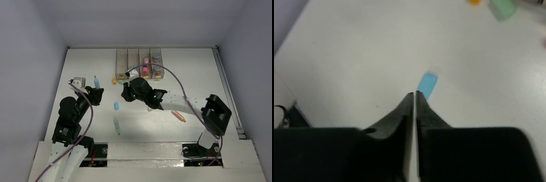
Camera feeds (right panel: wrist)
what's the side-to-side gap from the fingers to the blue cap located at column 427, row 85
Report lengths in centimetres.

1.5 centimetres right

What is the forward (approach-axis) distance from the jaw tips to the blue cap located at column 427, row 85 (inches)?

3.6 inches

